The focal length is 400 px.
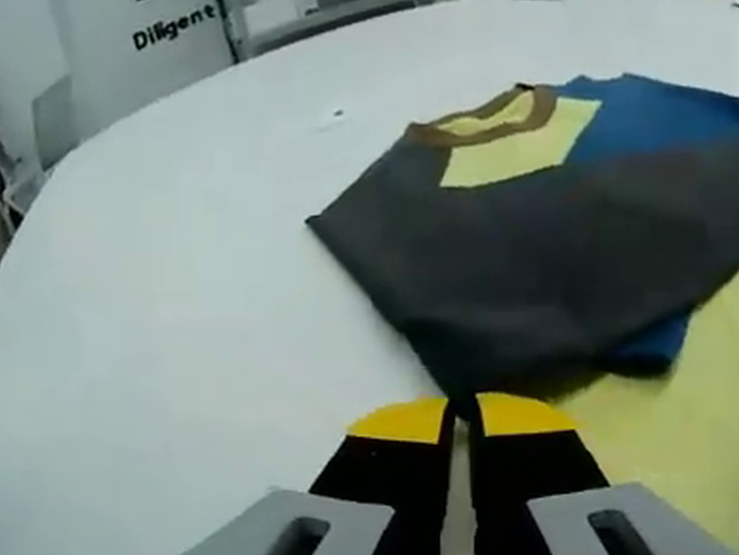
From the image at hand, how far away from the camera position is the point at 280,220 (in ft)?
0.834

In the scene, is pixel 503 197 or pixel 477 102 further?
pixel 477 102

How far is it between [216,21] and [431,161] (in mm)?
2426

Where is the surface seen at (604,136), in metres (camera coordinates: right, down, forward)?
(0.157, -0.092, 0.226)

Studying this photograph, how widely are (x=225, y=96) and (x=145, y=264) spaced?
0.422m

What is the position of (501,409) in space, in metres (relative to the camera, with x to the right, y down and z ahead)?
(0.033, 0.035, 0.098)

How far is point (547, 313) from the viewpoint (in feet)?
0.470

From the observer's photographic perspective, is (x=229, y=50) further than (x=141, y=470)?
Yes

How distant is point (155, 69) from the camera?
75.84 inches

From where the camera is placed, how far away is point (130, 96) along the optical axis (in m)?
1.925

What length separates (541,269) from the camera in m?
0.161

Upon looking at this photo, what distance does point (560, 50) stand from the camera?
1.310 ft

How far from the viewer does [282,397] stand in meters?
0.159

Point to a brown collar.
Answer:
[541,109]

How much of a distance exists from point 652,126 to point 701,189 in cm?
8.4

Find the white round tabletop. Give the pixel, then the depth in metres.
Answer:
(166, 292), 0.230 metres

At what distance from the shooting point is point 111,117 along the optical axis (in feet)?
6.305

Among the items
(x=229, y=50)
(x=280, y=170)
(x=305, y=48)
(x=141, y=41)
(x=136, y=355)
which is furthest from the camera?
(x=229, y=50)

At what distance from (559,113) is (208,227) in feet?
0.897
